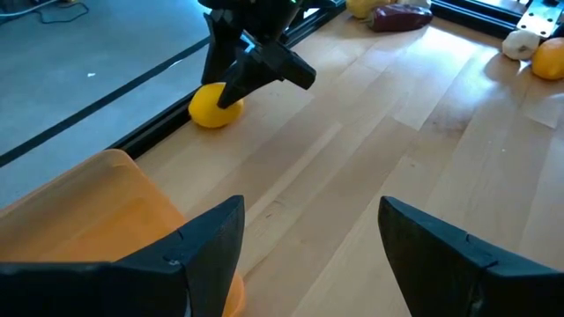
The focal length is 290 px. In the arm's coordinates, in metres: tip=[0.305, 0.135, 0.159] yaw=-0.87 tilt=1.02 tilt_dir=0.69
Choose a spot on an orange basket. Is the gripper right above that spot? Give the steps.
Orange basket: pixel (99, 214)
Where the gripper would land: (291, 308)
Error right in the picture ≈ -0.192 m
Error up in the picture ≈ 0.081 m
Picture right, in the arm's axes = (cos(yaw), sin(yaw)) = (cos(-0.87), sin(-0.87)) = (0.645, -0.764)
Picture up, in the arm's axes = (-sin(yaw), cos(yaw)) = (0.764, 0.645)
Move = error right × picture right + error up × picture up = -0.192 × (0.645, -0.764) + 0.081 × (0.764, 0.645) = (-0.062, 0.199) m
Goal = tip + move = (0.305, 0.135) + (-0.062, 0.199) = (0.243, 0.334) m
Distance to move = √((-0.062)² + 0.199²) = 0.208 m
Lined up (within 0.02 m)? 0.208 ≥ 0.02, so no
